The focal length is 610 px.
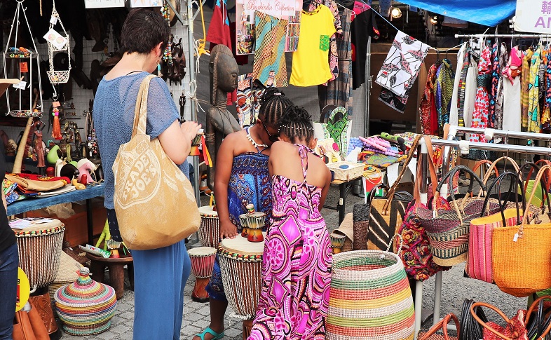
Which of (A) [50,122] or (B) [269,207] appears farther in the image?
(A) [50,122]

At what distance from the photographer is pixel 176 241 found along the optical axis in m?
2.89

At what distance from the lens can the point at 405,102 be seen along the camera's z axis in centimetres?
839

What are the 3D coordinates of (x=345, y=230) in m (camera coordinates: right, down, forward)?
(0.45, 0.39, 3.97)

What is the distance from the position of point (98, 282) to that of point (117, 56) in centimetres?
214

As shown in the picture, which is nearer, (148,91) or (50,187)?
(148,91)

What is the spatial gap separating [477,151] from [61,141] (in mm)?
4946

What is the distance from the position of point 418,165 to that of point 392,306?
74 centimetres

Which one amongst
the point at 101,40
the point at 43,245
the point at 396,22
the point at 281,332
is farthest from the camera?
the point at 396,22

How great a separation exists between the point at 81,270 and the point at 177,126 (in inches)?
74.7

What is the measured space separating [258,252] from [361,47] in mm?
5204

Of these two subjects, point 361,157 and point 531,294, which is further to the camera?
point 361,157

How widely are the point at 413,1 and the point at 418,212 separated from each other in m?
4.26

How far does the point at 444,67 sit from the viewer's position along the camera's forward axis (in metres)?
8.16

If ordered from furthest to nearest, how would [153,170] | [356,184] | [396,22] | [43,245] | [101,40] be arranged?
[396,22] > [356,184] > [101,40] > [43,245] > [153,170]

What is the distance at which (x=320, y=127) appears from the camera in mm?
6406

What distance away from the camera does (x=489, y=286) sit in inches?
205

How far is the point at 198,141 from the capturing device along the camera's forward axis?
394 centimetres

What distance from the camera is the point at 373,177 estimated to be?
609 centimetres

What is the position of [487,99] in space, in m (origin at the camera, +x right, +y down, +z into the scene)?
(2.60, -0.86, 7.47)

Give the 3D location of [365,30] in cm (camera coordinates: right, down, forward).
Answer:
(119, -184, 806)

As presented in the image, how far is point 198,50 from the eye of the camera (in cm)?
581

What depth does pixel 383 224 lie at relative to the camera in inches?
137
